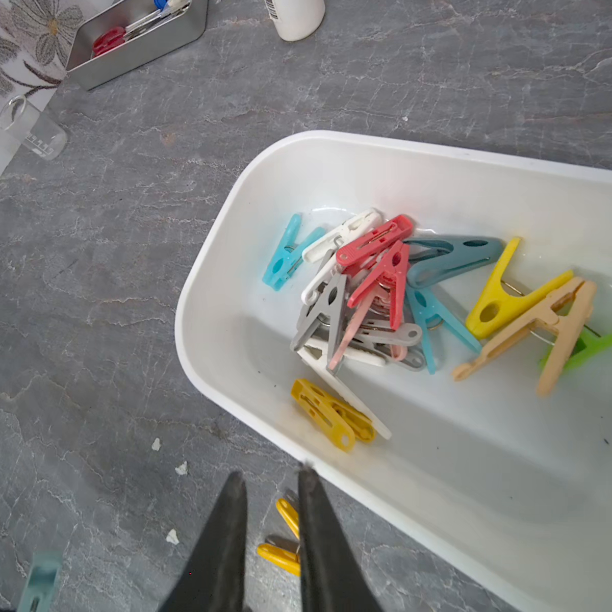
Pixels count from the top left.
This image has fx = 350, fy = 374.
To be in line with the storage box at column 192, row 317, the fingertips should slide 4.6 centimeters left.
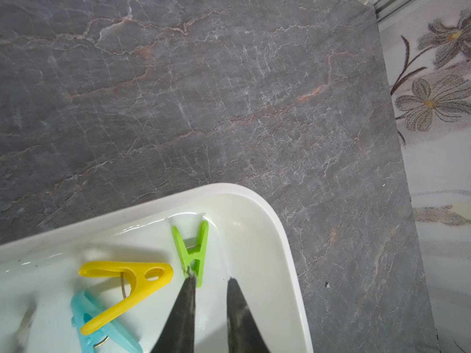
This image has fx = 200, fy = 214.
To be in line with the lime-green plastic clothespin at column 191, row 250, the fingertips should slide 1.4 centimeters left.
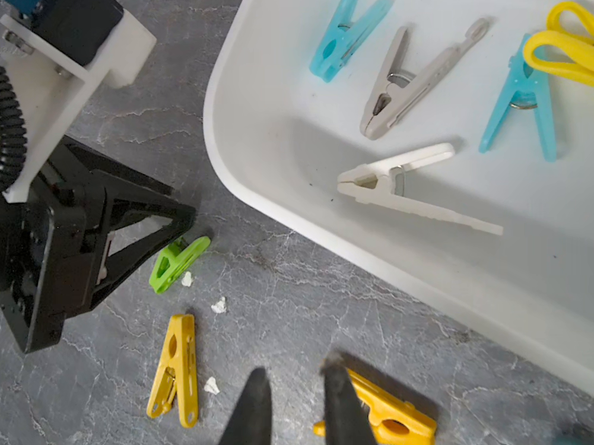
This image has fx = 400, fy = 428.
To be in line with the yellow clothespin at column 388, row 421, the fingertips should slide 4.4 centimeters right.
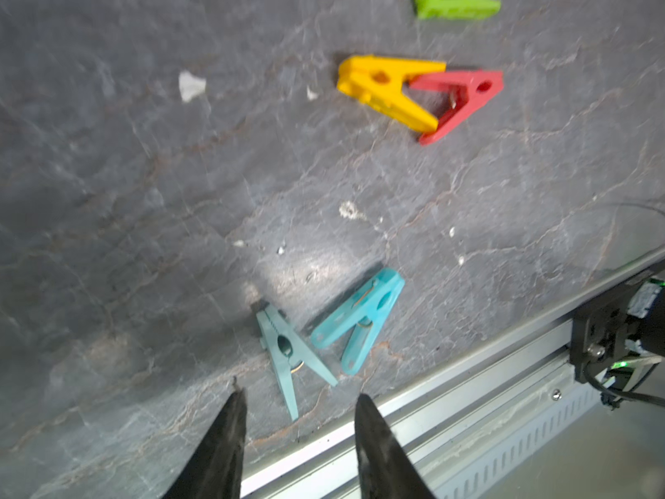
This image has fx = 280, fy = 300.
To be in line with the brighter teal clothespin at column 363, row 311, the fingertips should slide 3.3 centimeters right.
